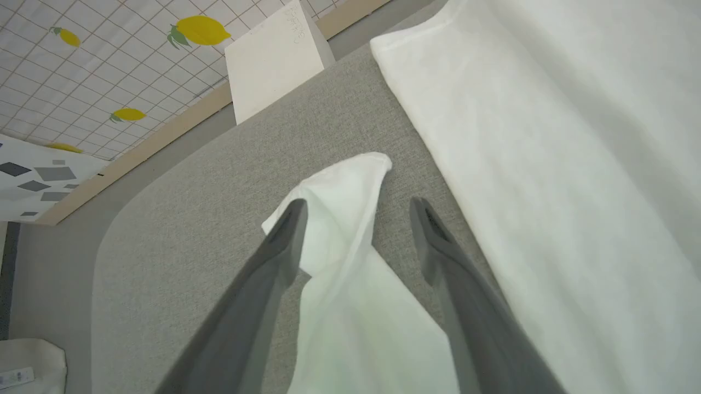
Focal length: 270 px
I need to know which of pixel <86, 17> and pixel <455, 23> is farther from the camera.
pixel <86, 17>
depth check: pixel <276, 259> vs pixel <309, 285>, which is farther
pixel <309, 285>
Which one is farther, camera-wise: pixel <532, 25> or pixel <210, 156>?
pixel <210, 156>
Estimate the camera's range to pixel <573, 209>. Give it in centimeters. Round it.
12 centimetres
